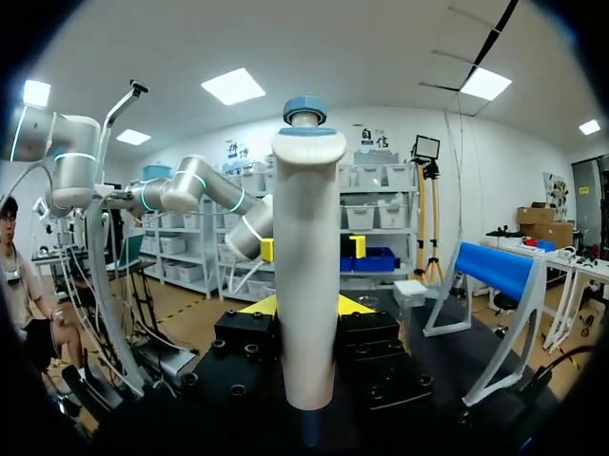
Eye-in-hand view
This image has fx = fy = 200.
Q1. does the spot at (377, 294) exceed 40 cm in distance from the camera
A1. yes

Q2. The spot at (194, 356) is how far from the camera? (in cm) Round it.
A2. Approximately 81 cm.

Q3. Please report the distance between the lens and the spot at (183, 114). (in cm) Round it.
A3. Approximately 223 cm.

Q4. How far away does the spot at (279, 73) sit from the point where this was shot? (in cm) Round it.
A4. About 173 cm.

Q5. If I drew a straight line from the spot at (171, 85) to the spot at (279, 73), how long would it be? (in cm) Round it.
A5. Around 129 cm.

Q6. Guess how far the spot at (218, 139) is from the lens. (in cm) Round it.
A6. Approximately 292 cm.

